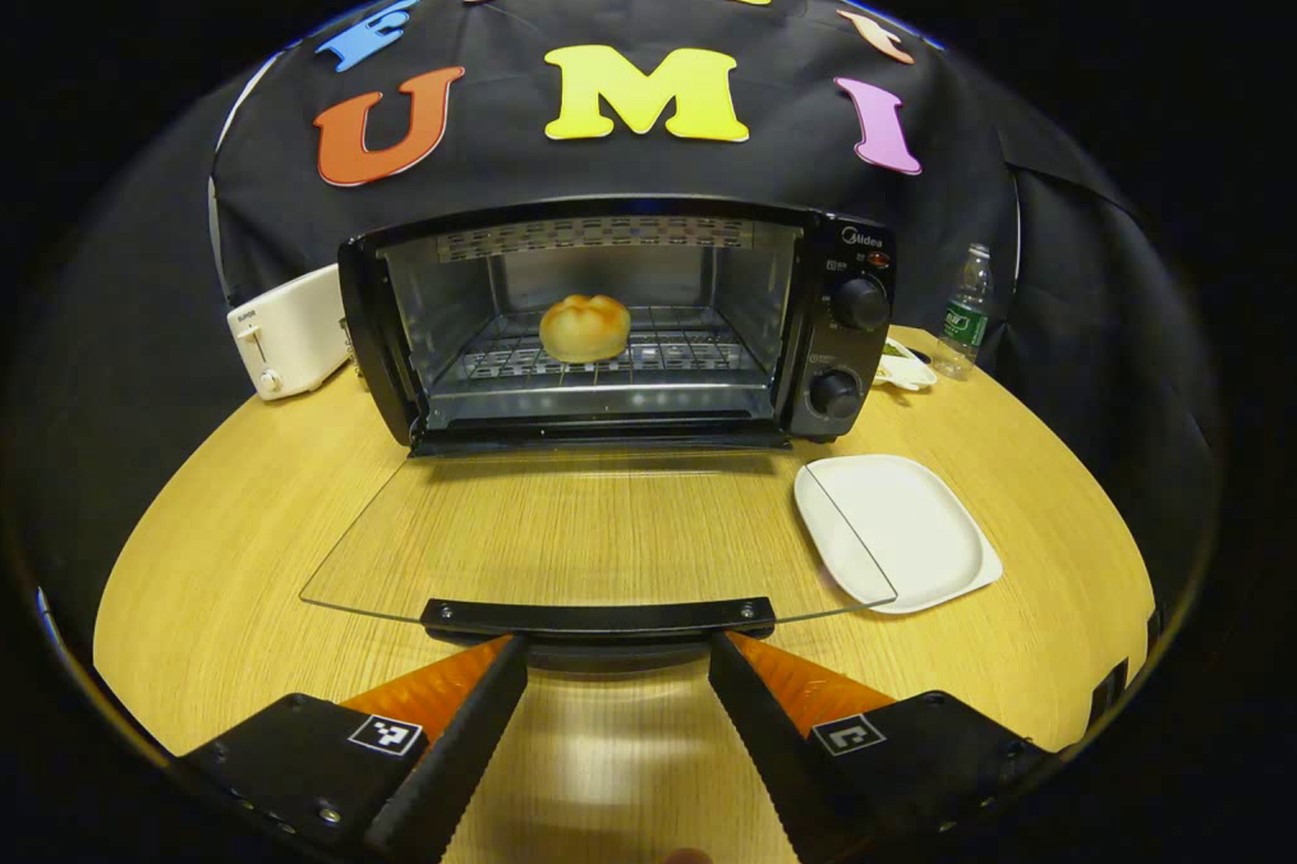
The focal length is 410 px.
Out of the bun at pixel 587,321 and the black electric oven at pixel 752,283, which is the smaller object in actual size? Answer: the bun
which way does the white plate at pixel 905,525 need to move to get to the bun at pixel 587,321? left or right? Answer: left
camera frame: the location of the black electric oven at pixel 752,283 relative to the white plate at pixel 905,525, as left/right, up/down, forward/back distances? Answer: left by 3.3 inches, up by 7.7 inches, forward by 2.0 inches
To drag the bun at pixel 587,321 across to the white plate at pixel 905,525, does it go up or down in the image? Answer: down
